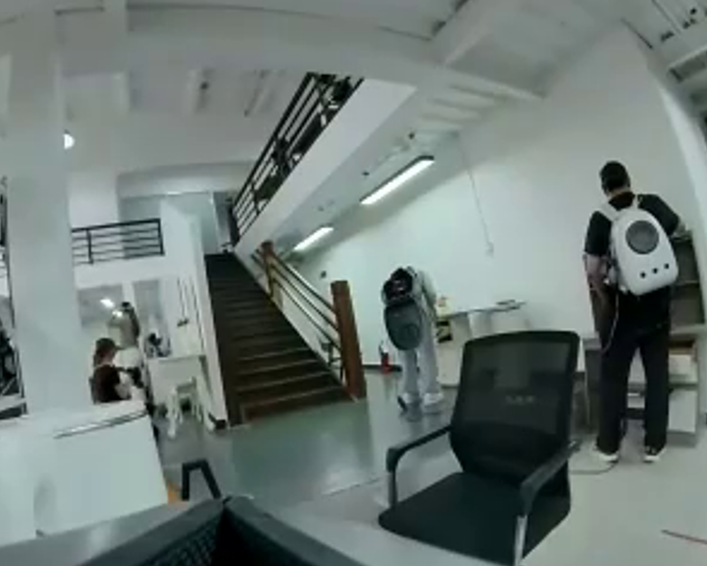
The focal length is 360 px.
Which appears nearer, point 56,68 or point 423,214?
point 56,68

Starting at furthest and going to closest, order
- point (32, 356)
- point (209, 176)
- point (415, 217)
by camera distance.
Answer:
point (209, 176), point (415, 217), point (32, 356)

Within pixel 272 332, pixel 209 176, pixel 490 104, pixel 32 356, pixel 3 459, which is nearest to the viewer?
pixel 3 459

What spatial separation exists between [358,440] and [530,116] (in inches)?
121.66

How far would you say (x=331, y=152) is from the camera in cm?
367.4

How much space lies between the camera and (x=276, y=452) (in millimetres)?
2449

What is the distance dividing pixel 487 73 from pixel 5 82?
315.8 centimetres

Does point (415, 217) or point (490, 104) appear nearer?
point (490, 104)

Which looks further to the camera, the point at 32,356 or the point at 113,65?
the point at 113,65

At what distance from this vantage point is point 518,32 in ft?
8.112

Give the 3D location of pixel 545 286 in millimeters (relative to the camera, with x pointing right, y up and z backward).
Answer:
(1695, -9, -3267)

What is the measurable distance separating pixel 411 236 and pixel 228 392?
2893 mm

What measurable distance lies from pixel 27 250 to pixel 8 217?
0.566 feet

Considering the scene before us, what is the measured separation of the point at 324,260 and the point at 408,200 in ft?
6.278

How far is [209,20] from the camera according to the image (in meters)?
1.631

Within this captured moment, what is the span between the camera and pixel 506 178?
3.510 meters

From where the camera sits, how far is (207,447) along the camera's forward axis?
102.30 inches

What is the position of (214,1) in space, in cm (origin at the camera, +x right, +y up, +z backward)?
(-62.3, 154.3, -162.1)

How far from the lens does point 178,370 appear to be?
10.422 ft

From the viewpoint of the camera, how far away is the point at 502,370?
136.1cm

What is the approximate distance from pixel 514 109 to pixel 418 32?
142.4 cm

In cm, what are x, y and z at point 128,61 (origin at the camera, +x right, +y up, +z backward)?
(-104.9, 118.6, -147.5)

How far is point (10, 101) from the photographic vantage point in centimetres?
105.2
